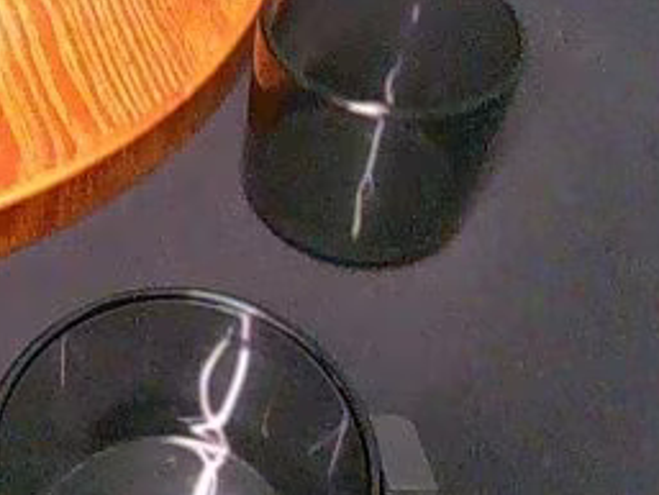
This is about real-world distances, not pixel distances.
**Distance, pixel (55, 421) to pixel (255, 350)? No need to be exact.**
Just about 39 millimeters.

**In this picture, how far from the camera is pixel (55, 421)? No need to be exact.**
184 millimeters.

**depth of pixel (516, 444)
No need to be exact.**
It's about 249 millimeters away.

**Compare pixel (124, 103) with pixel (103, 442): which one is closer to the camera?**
Pixel (103, 442) is nearer the lens.

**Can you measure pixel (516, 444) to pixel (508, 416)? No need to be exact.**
7 millimeters

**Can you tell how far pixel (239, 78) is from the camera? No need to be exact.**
Looks like 310 millimeters.

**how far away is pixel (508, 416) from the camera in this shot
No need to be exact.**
I'd estimate 253 millimeters.

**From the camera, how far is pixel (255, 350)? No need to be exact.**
189 millimeters.

